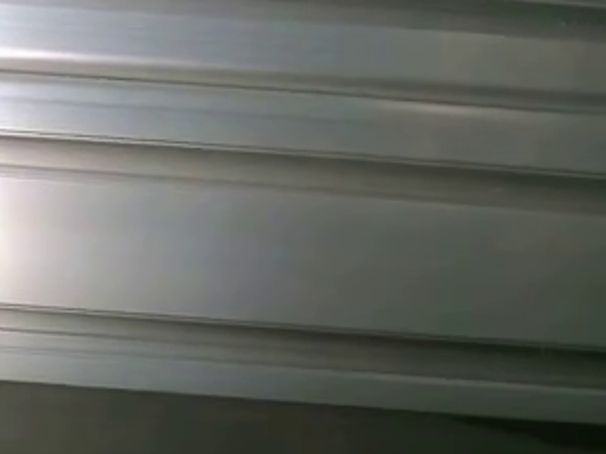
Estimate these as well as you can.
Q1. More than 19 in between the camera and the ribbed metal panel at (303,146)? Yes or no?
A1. No.

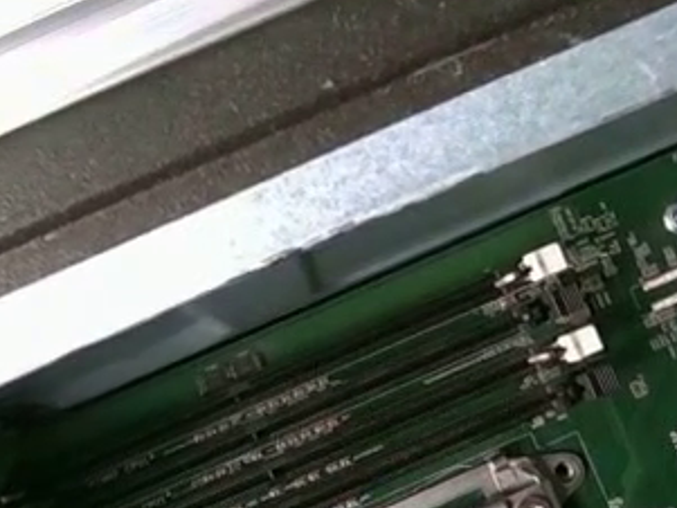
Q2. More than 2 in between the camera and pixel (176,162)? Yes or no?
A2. Yes.

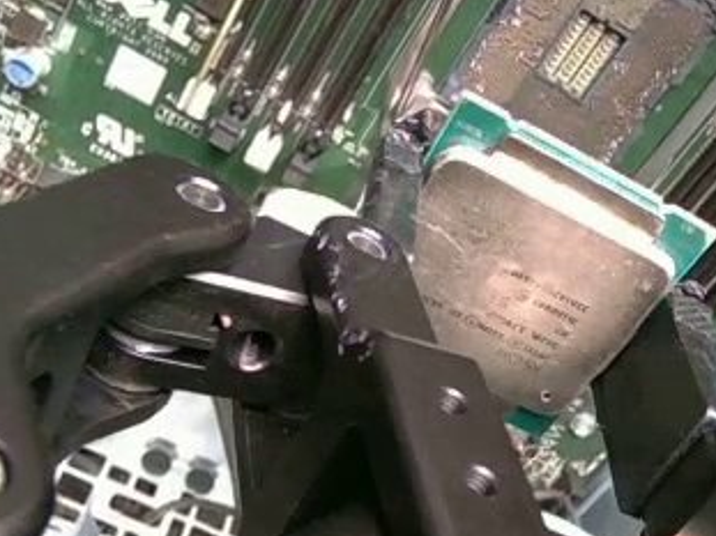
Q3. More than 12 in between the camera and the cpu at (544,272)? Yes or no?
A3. No.

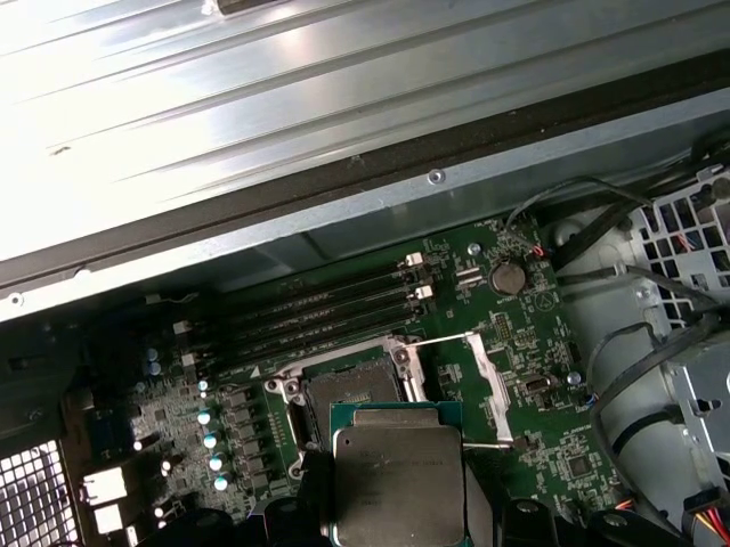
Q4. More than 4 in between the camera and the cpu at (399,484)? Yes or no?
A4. Yes.

